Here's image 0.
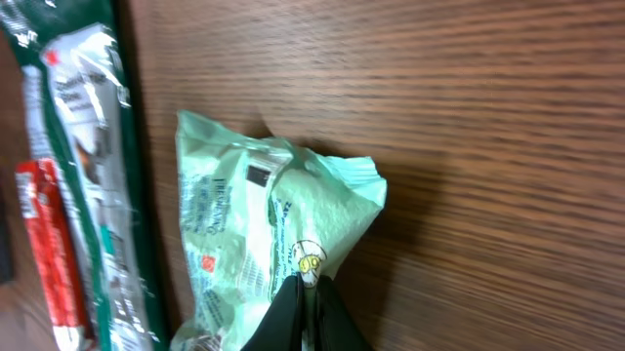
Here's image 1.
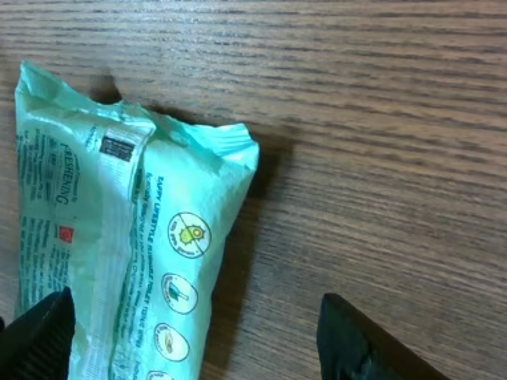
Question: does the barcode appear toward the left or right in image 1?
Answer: left

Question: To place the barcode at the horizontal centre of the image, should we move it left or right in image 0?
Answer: right

